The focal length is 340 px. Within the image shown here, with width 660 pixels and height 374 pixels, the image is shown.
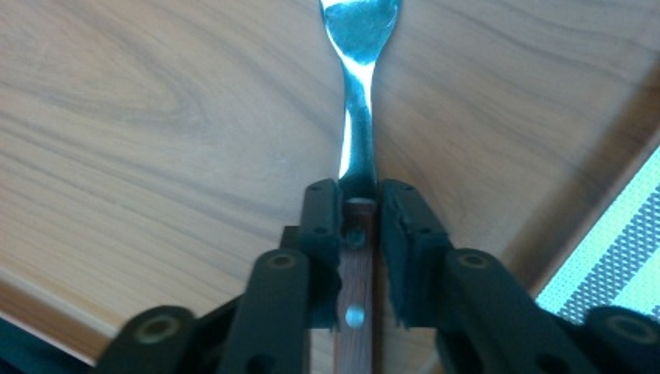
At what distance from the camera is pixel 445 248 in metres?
0.072

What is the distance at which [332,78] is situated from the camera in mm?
108

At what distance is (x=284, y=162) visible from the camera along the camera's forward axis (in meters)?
0.119

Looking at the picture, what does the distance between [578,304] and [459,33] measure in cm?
9.8

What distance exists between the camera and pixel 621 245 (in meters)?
0.106

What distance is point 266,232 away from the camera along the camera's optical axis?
0.127 meters

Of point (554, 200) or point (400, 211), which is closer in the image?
point (400, 211)

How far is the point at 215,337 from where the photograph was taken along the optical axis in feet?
0.200

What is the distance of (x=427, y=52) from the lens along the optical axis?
0.101 meters

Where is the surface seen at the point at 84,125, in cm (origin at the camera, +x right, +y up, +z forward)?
(-9.5, 2.4, 13.0)

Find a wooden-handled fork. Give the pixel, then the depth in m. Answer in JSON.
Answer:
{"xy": [358, 100], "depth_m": 0.098}

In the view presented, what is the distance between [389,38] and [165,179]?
9.5 centimetres

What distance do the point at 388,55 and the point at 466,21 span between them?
0.025 metres

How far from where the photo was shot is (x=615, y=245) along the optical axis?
10.7cm

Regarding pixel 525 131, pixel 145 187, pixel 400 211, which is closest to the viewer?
pixel 400 211

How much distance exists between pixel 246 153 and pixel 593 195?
0.113 metres

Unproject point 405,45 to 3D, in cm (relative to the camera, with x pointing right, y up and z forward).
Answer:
(2.3, 4.2, 10.2)

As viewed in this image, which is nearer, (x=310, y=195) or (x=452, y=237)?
(x=310, y=195)
